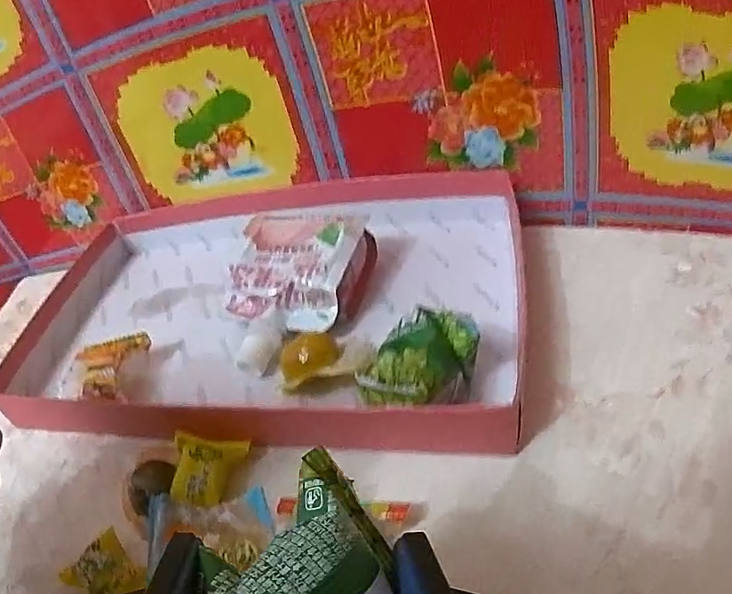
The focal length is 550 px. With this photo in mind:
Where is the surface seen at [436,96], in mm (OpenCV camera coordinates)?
(40, -112, 288)

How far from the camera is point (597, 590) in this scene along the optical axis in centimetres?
15.3

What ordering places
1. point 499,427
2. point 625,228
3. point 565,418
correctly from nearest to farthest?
point 499,427, point 565,418, point 625,228

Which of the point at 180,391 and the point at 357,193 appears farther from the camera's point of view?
the point at 357,193

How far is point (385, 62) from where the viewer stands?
0.28 metres

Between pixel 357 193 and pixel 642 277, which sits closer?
pixel 642 277

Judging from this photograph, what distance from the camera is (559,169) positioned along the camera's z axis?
0.30m

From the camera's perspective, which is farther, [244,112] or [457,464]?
[244,112]

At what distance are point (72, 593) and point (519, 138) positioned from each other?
32.1 centimetres

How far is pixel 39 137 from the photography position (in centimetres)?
33.1

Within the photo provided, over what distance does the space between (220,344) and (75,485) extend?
106 millimetres

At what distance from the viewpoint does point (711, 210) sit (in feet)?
0.94

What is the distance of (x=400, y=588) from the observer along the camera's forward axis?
98mm

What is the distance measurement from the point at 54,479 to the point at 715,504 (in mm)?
301

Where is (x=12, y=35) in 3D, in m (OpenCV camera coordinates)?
(-0.220, -0.188, 0.277)

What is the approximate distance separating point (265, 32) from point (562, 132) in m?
0.17

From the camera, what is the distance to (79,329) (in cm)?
32.9

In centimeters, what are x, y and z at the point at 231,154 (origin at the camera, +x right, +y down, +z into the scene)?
(-8.2, -9.2, 33.3)

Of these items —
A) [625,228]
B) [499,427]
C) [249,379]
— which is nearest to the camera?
[499,427]

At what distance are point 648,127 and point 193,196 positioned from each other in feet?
0.95

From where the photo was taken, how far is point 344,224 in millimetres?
284

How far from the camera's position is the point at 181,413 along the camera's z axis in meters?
0.22

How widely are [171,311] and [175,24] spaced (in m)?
0.17
